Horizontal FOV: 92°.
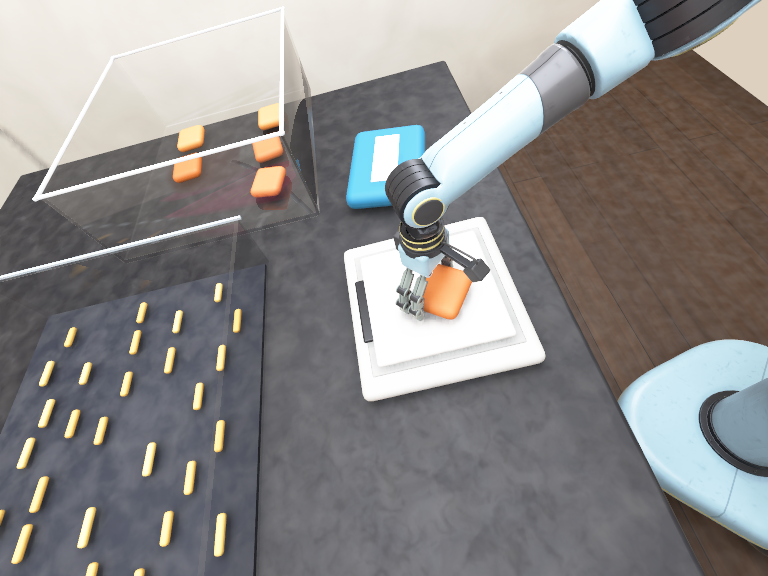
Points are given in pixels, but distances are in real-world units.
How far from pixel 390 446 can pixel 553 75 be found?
527 millimetres

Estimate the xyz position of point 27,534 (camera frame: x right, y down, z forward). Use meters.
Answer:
(-0.557, 0.385, 0.578)

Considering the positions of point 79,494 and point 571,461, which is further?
point 79,494

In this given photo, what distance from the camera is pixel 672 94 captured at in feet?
6.363

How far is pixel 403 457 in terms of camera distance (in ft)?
1.831

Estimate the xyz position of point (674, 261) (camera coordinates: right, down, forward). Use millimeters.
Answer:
(1130, -103, 1440)

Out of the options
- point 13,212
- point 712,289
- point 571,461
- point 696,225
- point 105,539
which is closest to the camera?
point 571,461

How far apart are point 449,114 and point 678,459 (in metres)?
1.028

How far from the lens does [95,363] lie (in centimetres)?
74.9

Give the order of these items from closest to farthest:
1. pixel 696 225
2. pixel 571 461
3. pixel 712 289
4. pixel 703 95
pixel 571 461 < pixel 712 289 < pixel 696 225 < pixel 703 95

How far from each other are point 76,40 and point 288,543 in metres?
2.095

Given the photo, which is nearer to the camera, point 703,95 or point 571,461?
point 571,461

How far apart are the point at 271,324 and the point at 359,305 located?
191 millimetres

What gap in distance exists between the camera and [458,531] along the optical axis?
1.631 ft

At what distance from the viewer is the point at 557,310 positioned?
638 mm

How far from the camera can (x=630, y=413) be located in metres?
0.962

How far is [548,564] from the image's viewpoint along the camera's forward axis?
462 mm

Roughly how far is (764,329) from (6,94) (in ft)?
10.502

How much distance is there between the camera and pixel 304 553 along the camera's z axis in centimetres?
51.6

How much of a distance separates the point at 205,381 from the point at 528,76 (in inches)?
27.07

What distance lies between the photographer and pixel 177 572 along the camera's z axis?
525 mm

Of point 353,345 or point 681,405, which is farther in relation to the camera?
point 681,405

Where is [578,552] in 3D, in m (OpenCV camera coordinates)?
(0.243, 0.331, 0.463)
